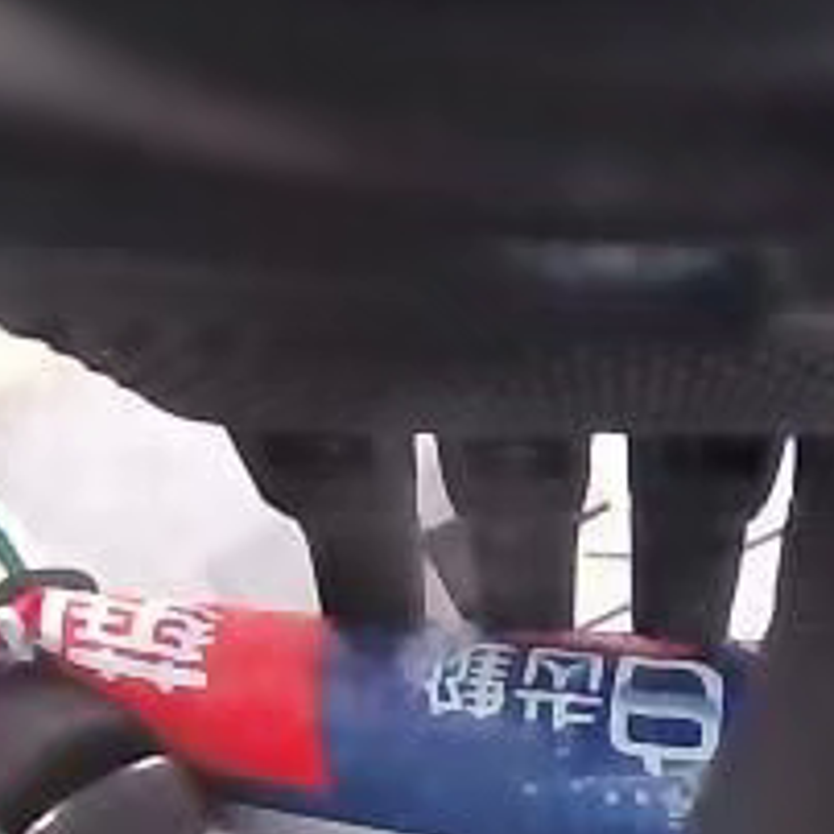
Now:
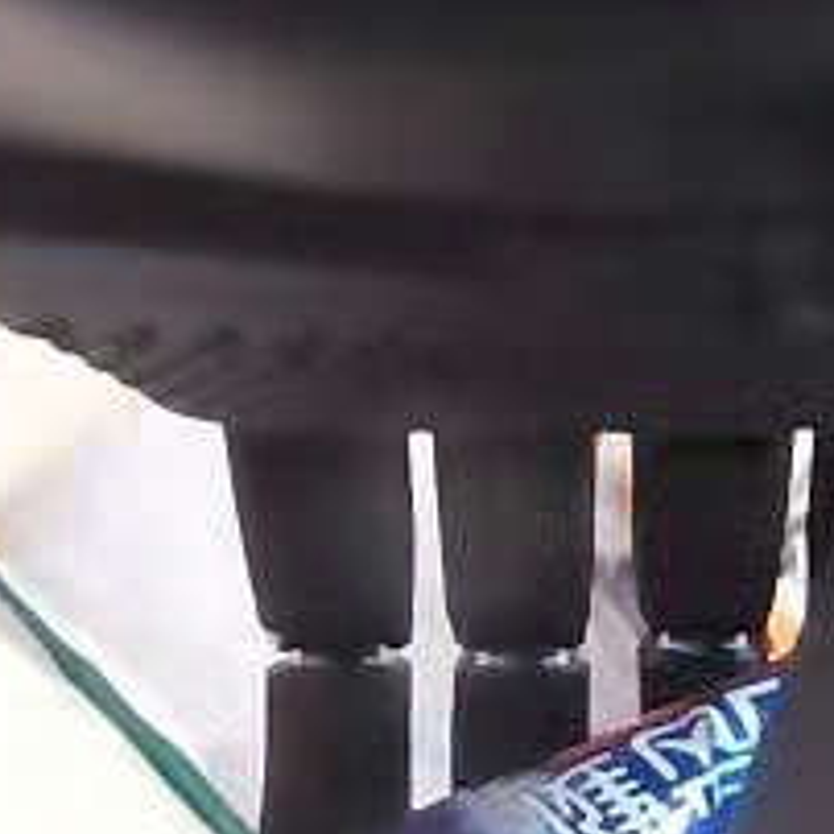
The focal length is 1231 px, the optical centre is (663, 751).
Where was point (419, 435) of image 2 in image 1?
on the gripper
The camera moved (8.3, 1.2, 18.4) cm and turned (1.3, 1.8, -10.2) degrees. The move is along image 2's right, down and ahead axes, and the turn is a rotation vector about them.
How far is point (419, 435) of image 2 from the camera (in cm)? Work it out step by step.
Match in image 1: it moves with the camera, so can't triangulate
Depth by eye ≈ 6.2 cm
